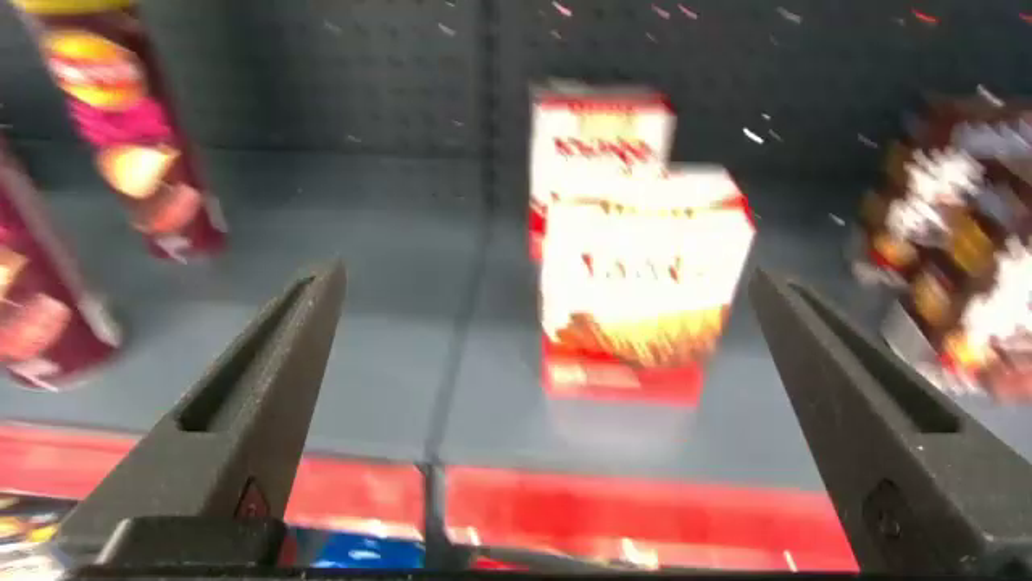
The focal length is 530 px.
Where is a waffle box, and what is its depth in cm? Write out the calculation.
Pixel: (647, 247)
Edges: (540, 274), (735, 288)
Span in pixels = √((735 − 540)² + (288 − 274)²) = 196 px
Real span ≈ 11.3 cm
Distance from the camera = focal length × real span ÷ span in pixels = 530 × 11.3 ÷ 196 = 30.6 cm
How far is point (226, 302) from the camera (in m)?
0.41
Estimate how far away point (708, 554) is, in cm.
29.4
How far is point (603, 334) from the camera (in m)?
0.31
